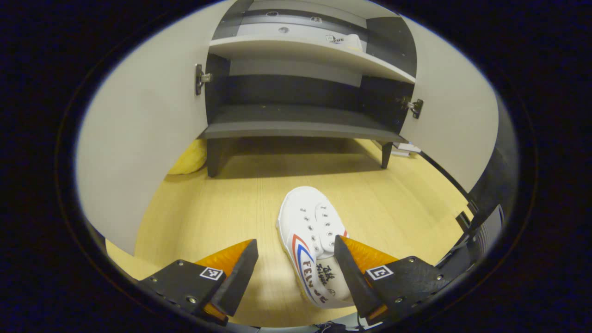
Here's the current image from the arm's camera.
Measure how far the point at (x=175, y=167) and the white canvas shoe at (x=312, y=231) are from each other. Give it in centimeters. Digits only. 30.7
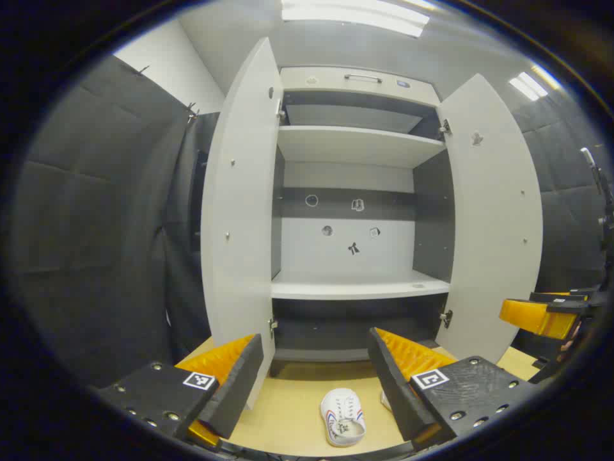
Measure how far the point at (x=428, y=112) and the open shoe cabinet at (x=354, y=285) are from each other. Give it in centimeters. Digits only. 69.3
